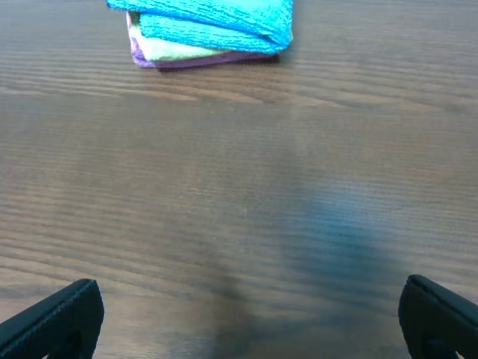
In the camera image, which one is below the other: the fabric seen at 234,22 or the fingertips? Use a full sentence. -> In the camera image, the fingertips are below the fabric seen at 234,22.
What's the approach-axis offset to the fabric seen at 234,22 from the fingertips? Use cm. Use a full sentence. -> Projected onto the approach axis, the distance from the fingertips to the fabric seen at 234,22 comes to 23.7 centimetres.
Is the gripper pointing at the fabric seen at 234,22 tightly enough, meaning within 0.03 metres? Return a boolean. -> false
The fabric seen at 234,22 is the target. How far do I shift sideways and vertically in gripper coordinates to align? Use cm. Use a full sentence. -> In the gripper's frame, pointing the fingers straight at the fabric seen at 234,22 calls for a shift of 0.8 centimetres left and 6.9 centimetres up.
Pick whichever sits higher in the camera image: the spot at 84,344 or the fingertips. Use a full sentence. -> The fingertips are higher in the camera image.
